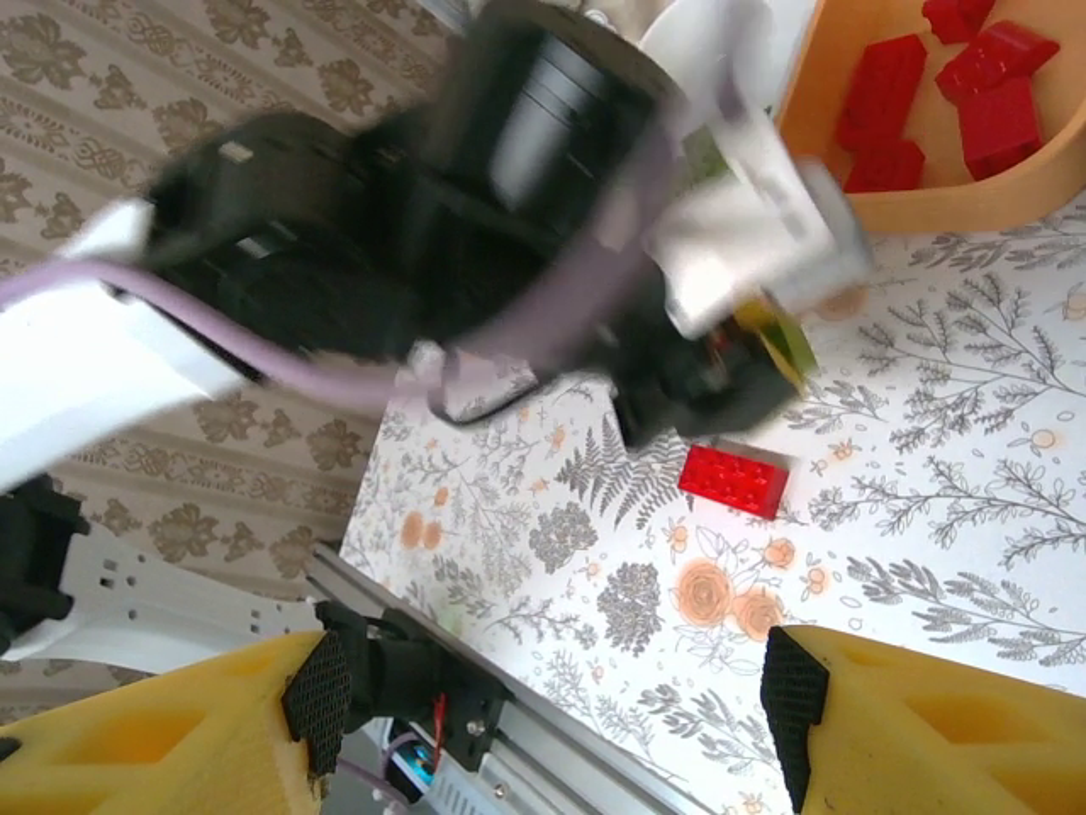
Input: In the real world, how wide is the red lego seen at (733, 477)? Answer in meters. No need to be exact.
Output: 0.03 m
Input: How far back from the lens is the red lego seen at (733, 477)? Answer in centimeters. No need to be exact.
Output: 41 cm
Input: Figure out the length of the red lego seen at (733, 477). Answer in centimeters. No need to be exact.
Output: 6 cm
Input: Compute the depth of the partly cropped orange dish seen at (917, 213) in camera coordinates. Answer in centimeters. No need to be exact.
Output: 35 cm
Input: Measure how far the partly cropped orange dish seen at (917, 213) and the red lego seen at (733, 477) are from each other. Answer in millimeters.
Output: 177 mm
